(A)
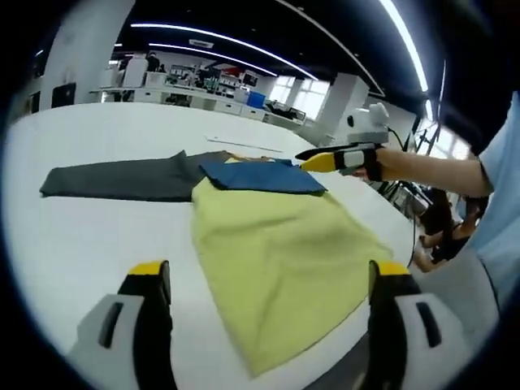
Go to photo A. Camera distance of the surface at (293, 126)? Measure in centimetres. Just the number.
293.4
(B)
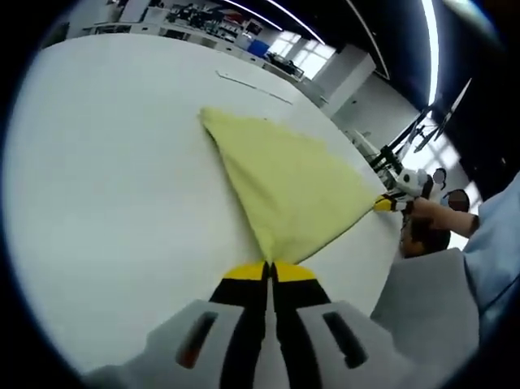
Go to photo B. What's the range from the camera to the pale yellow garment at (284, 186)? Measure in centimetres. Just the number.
19.8
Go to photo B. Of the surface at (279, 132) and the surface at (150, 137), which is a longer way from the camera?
surface at (279, 132)
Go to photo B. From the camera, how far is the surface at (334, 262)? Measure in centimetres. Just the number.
17.7
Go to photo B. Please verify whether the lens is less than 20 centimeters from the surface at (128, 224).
Yes
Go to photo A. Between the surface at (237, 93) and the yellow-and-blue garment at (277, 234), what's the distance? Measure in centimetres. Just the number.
305.9
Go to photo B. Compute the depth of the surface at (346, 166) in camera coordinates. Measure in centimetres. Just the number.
41.5
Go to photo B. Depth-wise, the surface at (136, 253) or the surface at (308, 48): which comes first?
surface at (136, 253)
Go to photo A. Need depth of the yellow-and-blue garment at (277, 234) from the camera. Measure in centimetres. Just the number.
24.4
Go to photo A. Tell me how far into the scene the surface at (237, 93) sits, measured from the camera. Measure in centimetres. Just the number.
265.3
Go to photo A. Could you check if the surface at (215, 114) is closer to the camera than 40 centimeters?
No
